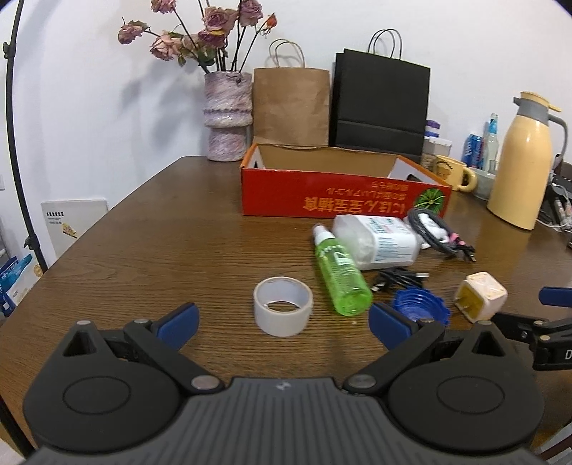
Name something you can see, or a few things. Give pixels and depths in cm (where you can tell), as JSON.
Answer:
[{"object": "white tape roll", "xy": [281, 306]}, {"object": "black paper bag", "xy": [381, 107], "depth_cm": 59.6}, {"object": "brown paper bag", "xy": [290, 103], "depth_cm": 63.9}, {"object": "green spray bottle", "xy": [341, 276], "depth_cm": 21.7}, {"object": "wooden table", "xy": [160, 243], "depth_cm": 29.9}, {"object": "flower vase", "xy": [226, 117], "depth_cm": 59.6}]

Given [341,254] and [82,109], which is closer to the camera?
[341,254]

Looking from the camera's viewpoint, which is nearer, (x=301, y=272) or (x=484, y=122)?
(x=301, y=272)

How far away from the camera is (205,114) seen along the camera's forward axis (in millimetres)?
607

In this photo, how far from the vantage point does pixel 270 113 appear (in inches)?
25.84

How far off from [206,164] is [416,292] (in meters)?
0.581

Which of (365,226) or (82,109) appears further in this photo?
(82,109)

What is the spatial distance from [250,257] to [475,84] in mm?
948

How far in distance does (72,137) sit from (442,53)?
4.279ft

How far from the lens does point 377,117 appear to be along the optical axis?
60.9 centimetres

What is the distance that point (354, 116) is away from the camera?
0.611m

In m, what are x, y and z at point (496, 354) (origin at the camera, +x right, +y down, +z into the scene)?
(0.073, 0.040, 0.063)

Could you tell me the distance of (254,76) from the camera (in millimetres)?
625

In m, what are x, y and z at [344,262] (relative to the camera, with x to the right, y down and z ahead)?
(0.052, 0.021, 0.230)

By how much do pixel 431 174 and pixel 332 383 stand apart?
0.464 metres

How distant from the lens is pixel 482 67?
0.589 m

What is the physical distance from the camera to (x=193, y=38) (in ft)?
1.654

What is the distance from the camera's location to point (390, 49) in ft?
1.974
